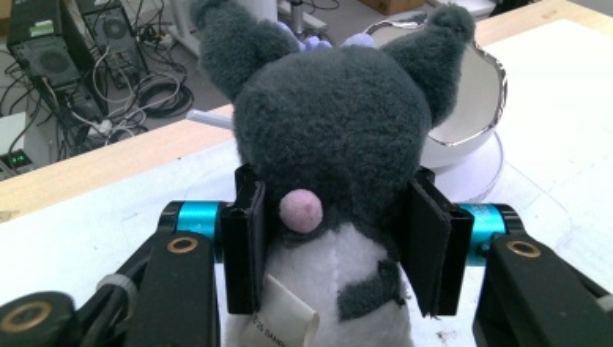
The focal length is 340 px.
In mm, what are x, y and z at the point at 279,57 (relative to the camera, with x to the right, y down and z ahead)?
(-7, -31, 92)

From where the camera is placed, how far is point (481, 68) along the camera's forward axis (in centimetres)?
29.0

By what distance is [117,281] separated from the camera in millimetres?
65

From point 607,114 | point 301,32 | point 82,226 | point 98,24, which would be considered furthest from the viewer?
point 301,32

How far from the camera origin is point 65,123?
4.074ft

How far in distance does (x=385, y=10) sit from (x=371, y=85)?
209.3cm

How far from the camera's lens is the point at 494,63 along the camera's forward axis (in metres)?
0.280

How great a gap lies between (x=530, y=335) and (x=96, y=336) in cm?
6.8

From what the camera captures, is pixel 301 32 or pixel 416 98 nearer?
pixel 416 98

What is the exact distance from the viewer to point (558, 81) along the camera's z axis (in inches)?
16.37

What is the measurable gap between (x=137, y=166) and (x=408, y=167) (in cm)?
32.4

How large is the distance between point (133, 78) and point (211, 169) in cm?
135.9

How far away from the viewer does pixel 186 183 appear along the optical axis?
312 mm

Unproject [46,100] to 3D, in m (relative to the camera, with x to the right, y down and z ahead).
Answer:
(-0.938, -0.264, 1.199)

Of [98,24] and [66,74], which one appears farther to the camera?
[98,24]

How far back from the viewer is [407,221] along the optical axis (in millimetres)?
90

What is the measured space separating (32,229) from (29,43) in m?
1.147

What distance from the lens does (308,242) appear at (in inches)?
3.24

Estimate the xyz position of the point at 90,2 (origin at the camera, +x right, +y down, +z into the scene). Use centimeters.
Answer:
(-81.8, -64.8, 126.2)

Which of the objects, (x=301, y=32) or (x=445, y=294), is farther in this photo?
(x=301, y=32)

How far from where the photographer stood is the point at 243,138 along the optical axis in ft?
0.290

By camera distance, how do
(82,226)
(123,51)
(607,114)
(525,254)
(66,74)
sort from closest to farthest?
(525,254)
(82,226)
(607,114)
(66,74)
(123,51)

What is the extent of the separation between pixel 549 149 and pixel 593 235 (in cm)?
9.8
